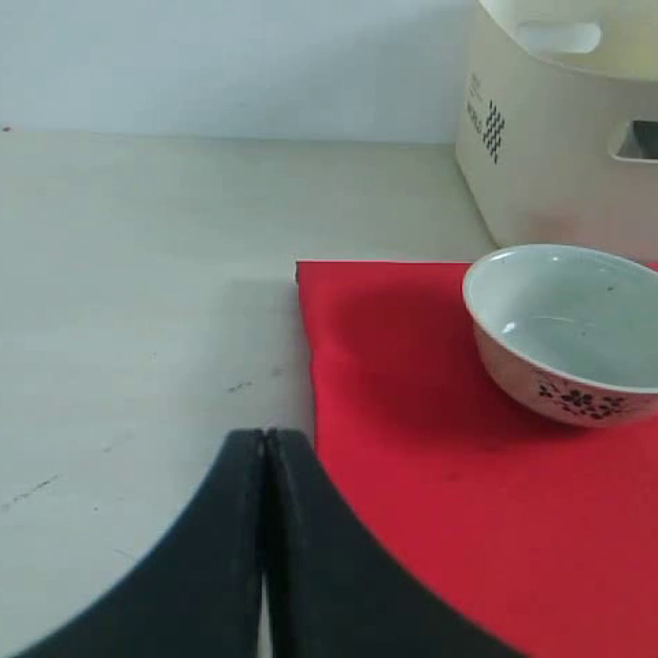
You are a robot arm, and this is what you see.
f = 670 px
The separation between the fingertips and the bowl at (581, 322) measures 0.33 metres.
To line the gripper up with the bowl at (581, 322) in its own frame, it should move 0.18 metres to the right and 0.08 metres down.
